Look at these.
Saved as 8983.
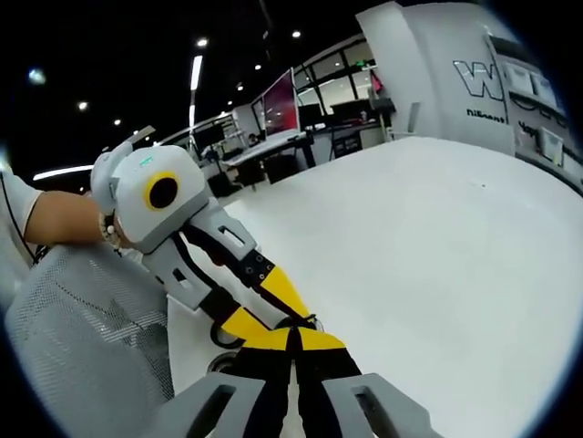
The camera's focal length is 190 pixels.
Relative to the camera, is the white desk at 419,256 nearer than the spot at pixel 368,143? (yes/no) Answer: Yes
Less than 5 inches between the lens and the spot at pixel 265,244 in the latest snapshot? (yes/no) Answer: No
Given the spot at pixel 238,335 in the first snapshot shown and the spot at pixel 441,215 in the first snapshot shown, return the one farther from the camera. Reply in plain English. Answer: It would be the spot at pixel 441,215 in the first snapshot shown.
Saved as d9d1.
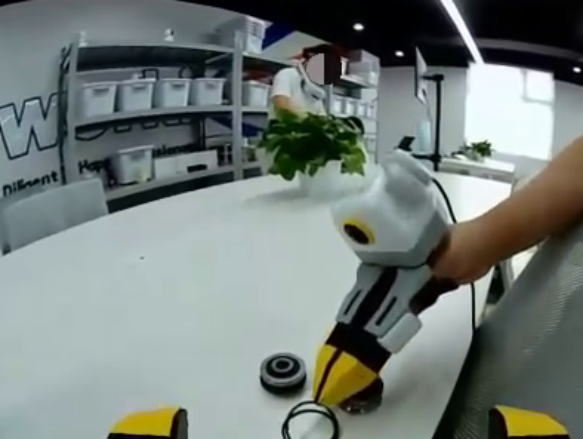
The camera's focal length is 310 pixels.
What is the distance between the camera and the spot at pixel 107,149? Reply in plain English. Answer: The spot at pixel 107,149 sits about 90.5 inches away.
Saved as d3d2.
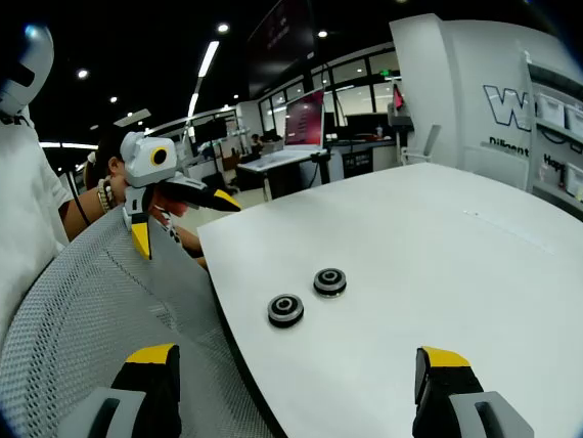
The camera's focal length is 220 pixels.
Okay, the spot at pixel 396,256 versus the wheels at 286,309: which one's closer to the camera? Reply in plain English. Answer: The closer one is the wheels at 286,309.
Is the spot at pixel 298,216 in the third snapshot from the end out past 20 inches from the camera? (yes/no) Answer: No
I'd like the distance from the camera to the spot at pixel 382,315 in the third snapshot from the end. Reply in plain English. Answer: About 5.6 inches.
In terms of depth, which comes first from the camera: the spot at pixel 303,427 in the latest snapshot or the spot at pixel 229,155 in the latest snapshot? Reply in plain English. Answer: The spot at pixel 303,427 in the latest snapshot sits closer.
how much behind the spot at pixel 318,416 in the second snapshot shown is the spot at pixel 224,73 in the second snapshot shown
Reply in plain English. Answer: 103.8 inches more distance.
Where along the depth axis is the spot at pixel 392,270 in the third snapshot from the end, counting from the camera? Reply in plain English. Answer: About 7.0 inches from the camera.
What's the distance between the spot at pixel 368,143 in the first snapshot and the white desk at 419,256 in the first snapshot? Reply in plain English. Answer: The distance is about 84.9 inches.
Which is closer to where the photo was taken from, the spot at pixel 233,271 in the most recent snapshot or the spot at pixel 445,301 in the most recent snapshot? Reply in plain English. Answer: The nearer one is the spot at pixel 445,301 in the most recent snapshot.
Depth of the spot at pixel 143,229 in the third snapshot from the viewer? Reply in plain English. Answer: It's 9.0 inches away.
